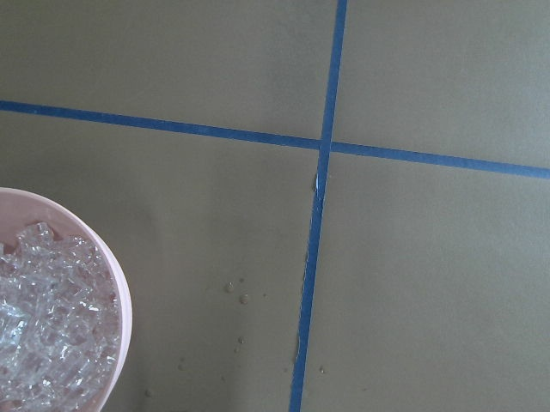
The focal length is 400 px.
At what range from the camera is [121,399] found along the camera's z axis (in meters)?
0.353

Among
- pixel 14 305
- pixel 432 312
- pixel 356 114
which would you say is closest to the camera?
pixel 14 305

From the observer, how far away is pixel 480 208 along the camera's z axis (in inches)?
15.04

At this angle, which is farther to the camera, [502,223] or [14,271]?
[502,223]

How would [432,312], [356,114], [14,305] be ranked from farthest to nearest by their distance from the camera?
1. [356,114]
2. [432,312]
3. [14,305]

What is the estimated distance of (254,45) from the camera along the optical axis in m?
0.406

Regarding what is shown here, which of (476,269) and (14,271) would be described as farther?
(476,269)

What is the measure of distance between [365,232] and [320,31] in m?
0.211

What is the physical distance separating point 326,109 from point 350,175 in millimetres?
71

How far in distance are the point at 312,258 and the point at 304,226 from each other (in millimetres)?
32

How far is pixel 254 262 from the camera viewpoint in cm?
37.3

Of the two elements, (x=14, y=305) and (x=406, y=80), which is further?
(x=406, y=80)

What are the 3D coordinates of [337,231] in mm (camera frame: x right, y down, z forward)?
(58, 25, 378)

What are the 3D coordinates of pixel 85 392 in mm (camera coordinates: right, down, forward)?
(-147, 145, 305)

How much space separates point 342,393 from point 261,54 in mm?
334

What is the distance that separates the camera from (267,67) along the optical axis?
1.320ft

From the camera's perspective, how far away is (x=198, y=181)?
384 mm

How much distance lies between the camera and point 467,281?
372 millimetres

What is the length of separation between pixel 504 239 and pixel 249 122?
270 millimetres

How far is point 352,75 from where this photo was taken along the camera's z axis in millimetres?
401

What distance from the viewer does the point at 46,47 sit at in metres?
0.405

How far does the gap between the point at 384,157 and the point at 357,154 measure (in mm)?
27

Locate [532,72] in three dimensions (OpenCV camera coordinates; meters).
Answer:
(0.261, -0.135, 0.403)
